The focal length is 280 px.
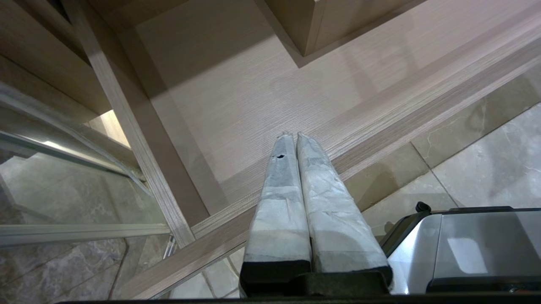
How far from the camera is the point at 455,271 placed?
1.184ft

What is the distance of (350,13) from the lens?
376 mm

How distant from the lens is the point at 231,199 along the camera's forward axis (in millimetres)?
362

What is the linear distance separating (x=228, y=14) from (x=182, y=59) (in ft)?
0.34

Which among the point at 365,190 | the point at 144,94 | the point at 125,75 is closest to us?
the point at 125,75

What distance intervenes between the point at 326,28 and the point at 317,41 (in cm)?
2.3

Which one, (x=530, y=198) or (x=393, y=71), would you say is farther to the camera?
(x=530, y=198)

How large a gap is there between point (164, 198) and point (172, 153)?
0.339 feet

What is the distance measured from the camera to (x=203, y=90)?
0.40 metres

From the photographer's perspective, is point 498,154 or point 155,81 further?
point 498,154

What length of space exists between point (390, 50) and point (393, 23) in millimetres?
46

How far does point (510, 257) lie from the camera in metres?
0.37

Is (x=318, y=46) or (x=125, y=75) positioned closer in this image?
(x=125, y=75)

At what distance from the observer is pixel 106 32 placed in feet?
1.16

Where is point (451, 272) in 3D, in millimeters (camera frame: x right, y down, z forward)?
(241, 156, 361)

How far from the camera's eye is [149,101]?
1.251 feet

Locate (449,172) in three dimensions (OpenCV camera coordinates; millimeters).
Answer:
(405, 39, 613)

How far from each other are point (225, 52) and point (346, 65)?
182 mm

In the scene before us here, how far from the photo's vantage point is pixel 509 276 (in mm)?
361

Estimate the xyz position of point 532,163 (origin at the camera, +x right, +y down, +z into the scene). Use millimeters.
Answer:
(600, 17, 620)

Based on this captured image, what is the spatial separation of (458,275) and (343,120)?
25.7 cm

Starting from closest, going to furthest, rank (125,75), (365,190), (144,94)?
(125,75) → (144,94) → (365,190)

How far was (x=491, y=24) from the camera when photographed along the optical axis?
1.407ft
